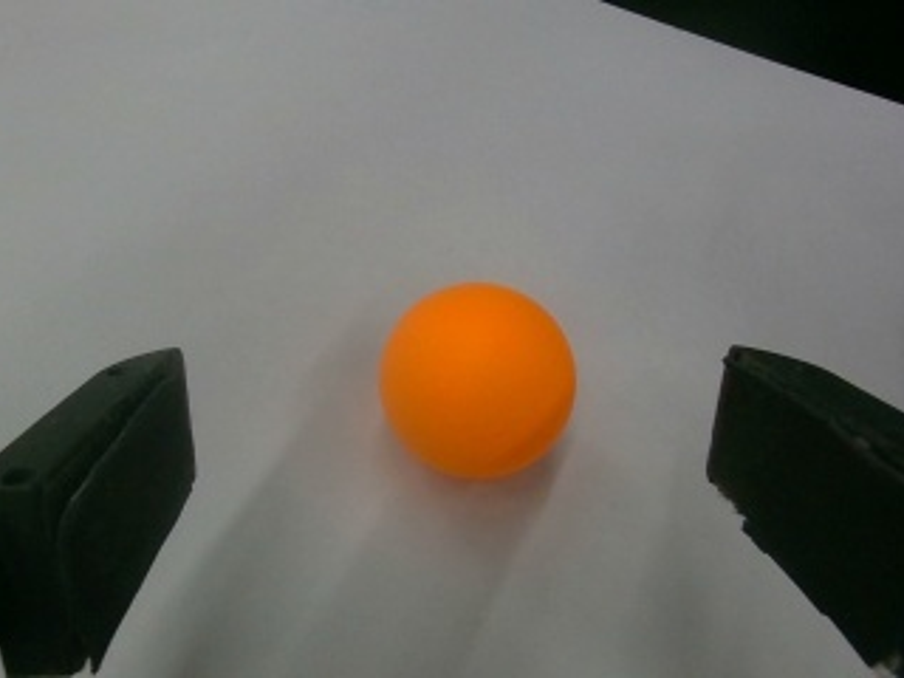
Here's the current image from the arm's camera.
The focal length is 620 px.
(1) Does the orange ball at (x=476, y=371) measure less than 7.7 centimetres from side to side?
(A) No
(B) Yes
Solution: B
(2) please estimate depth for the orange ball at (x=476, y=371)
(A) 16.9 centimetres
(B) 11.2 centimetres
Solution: B
